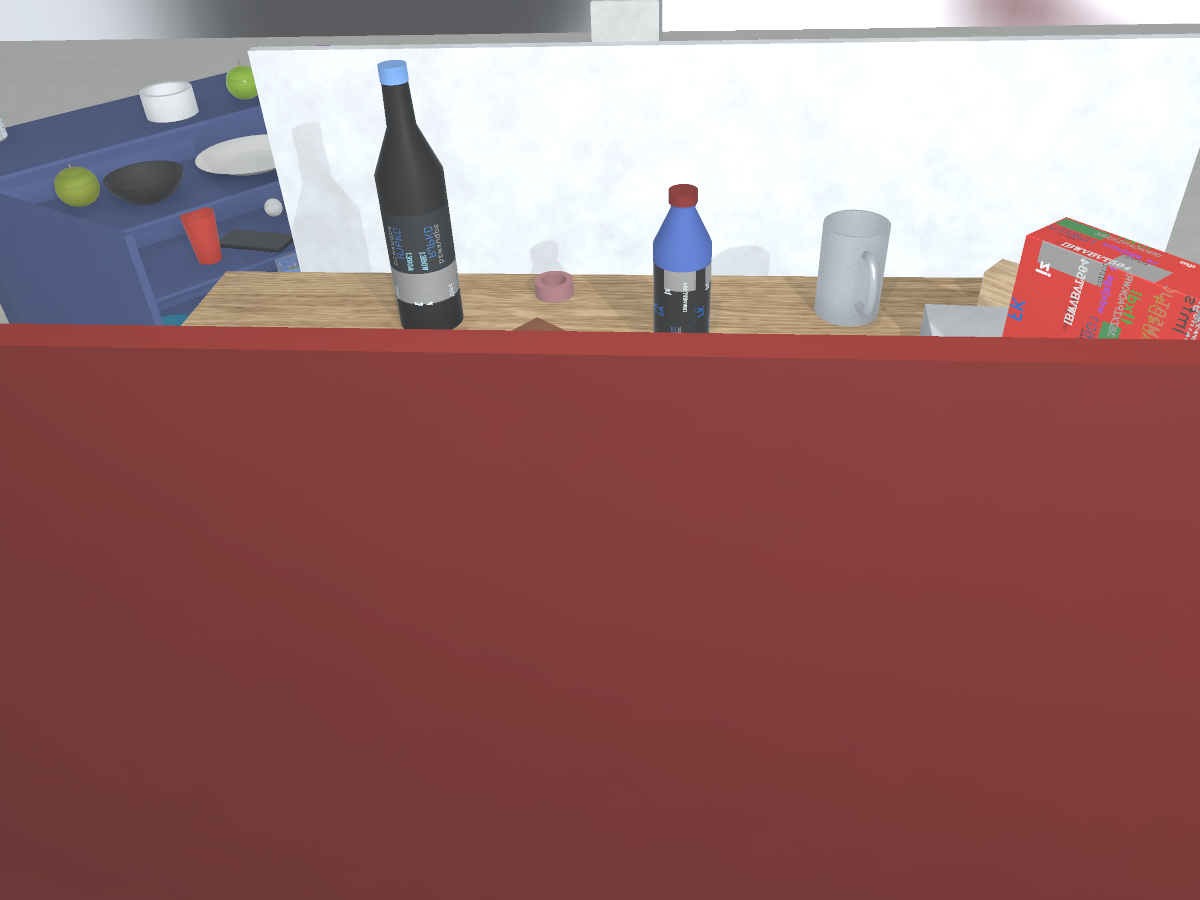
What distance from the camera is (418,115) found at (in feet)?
4.722

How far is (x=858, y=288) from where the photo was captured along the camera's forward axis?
112.9cm

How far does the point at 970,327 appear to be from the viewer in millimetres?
1066

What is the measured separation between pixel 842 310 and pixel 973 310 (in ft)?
0.466

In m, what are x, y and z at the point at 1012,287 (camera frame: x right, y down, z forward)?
(0.473, -0.186, 1.141)

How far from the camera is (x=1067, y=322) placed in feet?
2.895

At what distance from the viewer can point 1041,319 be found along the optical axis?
90.3 cm

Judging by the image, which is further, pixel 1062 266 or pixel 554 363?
pixel 1062 266

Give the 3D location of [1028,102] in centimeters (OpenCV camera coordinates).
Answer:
(58.2, -47.2, 135.1)

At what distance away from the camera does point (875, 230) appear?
3.765 feet

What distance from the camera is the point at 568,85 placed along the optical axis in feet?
4.572

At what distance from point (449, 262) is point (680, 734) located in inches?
28.01

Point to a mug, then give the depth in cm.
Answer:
(851, 267), 111.4 cm

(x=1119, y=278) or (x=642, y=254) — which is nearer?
(x=1119, y=278)

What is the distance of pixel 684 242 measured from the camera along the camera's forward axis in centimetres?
102.1

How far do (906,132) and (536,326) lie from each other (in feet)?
2.288

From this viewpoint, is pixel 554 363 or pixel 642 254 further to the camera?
pixel 642 254

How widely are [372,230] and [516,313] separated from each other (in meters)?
0.464
